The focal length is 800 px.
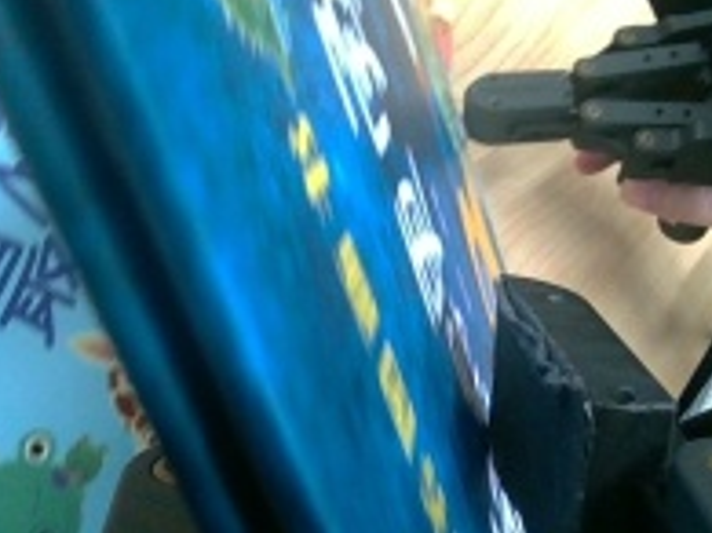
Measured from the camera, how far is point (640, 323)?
42.1 cm

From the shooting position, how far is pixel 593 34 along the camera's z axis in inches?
18.06

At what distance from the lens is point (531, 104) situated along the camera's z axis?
0.999 ft

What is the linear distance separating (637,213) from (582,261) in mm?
66

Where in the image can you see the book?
[366,315]

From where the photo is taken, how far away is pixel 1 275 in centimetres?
19.5

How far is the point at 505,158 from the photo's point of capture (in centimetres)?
37.6

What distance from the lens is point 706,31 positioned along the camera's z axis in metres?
0.316

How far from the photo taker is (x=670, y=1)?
0.571 meters

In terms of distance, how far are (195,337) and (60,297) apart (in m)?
0.169

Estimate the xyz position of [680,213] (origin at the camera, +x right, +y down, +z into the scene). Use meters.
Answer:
(0.126, -0.020, 0.312)

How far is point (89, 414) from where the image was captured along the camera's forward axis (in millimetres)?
201

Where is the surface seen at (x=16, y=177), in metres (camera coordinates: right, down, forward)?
(-0.087, -0.023, 0.204)

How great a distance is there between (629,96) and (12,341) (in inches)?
9.46
